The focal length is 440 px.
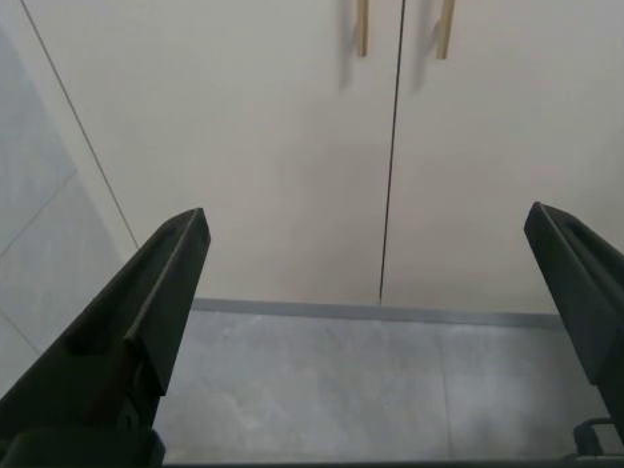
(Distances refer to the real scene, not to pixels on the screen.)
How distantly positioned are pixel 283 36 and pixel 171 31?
117 mm

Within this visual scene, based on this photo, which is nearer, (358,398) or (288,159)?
(288,159)

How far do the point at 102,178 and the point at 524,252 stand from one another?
0.618 m

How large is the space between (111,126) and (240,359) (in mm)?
464

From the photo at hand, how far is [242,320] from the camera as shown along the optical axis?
2.857 feet

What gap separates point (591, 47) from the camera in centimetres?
42.1

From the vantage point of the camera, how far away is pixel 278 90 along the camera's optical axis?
492 mm

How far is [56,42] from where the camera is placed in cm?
48.3

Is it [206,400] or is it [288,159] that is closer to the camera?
[288,159]

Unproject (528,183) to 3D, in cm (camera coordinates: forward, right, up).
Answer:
(54.3, 27.8, 6.6)

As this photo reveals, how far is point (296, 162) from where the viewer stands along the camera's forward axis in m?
0.559

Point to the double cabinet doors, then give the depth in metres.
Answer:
(392, 143), 0.527 metres

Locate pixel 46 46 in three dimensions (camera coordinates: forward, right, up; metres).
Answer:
(0.487, -0.291, 0.205)

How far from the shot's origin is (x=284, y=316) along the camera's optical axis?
871mm

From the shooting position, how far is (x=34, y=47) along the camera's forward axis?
1.610 feet

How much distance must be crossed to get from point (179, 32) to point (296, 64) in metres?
0.125

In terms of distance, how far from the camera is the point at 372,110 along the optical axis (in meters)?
0.497

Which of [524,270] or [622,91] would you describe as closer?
[622,91]
